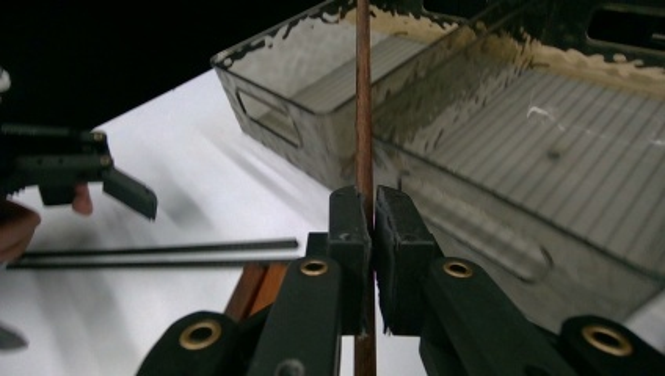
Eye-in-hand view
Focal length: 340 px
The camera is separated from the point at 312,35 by 361 mm.
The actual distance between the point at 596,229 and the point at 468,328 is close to 211 mm.
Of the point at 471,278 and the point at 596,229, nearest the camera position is the point at 471,278.
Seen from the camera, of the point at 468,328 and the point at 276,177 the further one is the point at 276,177.
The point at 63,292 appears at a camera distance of 246 mm.
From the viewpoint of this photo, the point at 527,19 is 301 mm away.
